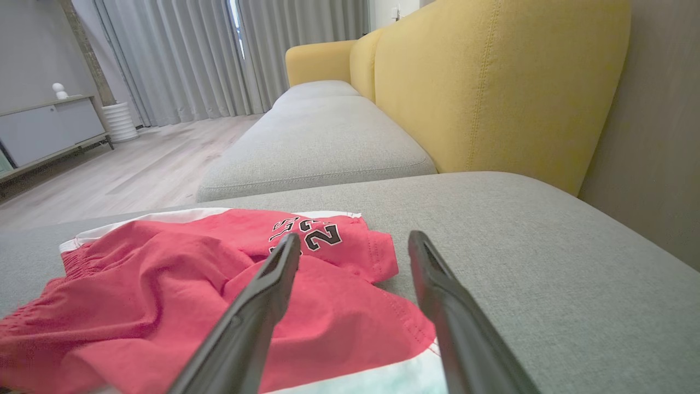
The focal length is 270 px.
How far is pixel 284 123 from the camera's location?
2.839 ft

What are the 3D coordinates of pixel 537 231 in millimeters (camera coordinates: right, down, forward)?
(194, 12, 276)

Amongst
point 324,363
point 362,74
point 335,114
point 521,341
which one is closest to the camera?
point 324,363

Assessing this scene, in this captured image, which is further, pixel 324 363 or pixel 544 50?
pixel 544 50

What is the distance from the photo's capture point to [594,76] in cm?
46.2

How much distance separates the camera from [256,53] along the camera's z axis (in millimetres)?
3061

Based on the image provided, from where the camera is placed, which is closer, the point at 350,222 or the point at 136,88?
the point at 350,222

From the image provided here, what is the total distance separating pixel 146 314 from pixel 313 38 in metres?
3.57

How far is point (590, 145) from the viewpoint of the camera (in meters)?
0.54

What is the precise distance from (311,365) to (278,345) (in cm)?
2.1

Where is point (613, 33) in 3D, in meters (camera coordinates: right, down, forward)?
(0.451, -0.320, 0.432)

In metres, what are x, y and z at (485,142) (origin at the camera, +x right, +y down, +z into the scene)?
(0.264, -0.150, 0.522)

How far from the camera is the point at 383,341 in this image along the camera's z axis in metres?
0.16

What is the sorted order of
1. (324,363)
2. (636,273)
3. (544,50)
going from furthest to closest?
(544,50), (636,273), (324,363)

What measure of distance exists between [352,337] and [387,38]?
1.29 m

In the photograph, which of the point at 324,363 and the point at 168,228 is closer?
the point at 324,363

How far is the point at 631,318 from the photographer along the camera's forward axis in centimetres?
18.3

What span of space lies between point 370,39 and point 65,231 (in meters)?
1.60

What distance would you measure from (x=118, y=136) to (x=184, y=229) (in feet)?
10.81

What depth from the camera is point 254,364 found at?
0.07 metres

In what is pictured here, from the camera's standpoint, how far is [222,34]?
9.639 feet

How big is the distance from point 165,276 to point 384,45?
4.159ft

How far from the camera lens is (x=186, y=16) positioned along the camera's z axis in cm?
282.1
